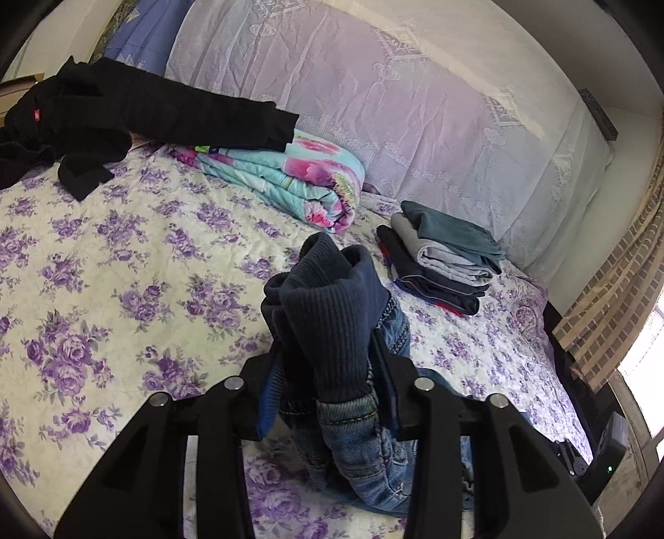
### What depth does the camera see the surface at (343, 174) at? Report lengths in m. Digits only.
0.535

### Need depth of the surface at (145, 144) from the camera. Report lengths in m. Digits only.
0.389

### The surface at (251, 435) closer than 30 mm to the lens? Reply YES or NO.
NO

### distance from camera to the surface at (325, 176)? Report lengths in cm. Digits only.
46.3

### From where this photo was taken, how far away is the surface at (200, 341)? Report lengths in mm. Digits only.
187

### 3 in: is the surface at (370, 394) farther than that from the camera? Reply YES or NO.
YES

